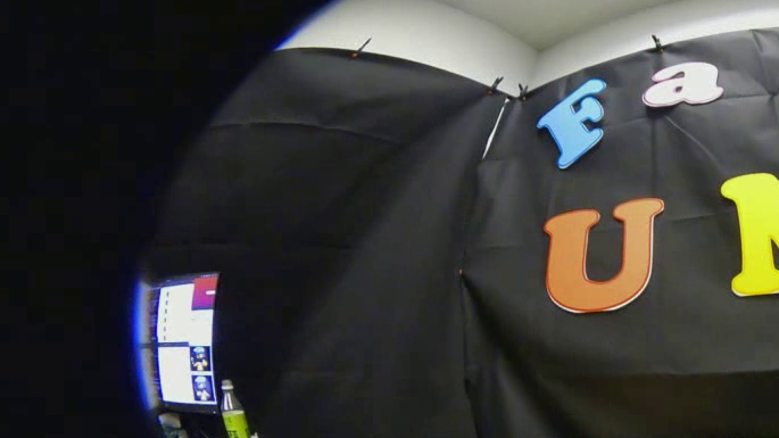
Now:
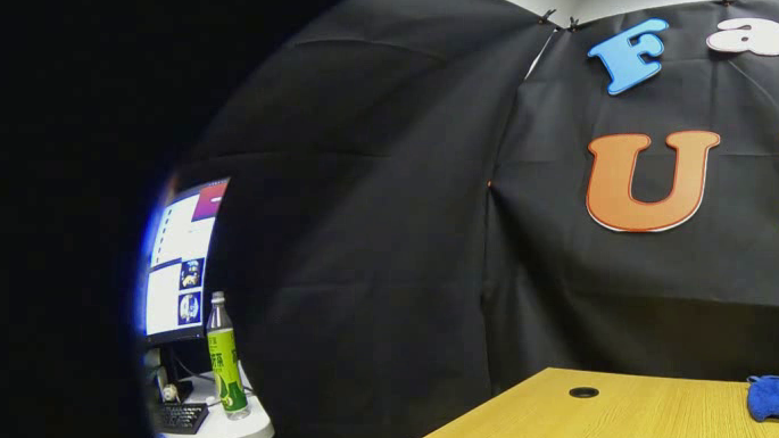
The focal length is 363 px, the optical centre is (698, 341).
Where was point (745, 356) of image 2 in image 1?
[714, 423]
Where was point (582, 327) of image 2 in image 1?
[559, 408]
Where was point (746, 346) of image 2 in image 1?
[714, 413]
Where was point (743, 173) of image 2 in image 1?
[689, 237]
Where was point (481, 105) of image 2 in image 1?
[444, 194]
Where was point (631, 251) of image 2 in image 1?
[592, 333]
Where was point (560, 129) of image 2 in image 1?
[518, 210]
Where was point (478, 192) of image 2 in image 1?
[451, 281]
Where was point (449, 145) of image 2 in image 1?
[418, 237]
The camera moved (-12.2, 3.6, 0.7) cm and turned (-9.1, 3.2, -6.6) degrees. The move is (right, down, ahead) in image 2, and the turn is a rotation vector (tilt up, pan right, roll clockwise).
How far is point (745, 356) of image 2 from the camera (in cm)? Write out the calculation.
Same point in image 1: (714, 423)
Lens distortion: too large to triangulate
Estimated depth: about 72.9 cm
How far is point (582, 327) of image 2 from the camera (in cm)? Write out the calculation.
Same point in image 1: (559, 408)
Lens distortion: too large to triangulate
Estimated depth: about 76.9 cm
